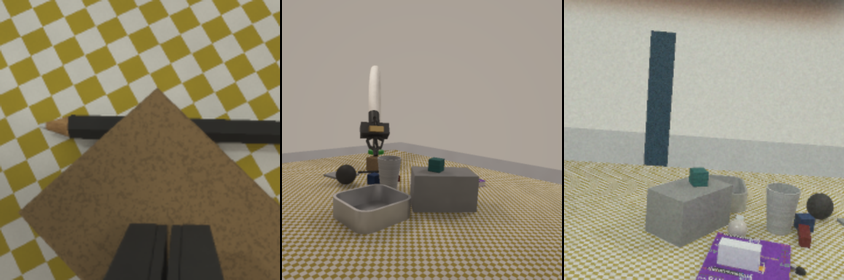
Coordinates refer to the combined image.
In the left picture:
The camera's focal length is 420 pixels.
farther from lens, the box at pixel (169, 190) or the pencil at pixel (237, 131): the pencil
the surface at (169, 122) distance from viewpoint: 11.1 cm
the surface at (268, 136) camera depth: 15.5 cm
distance from camera to the surface at (57, 216): 10.5 cm
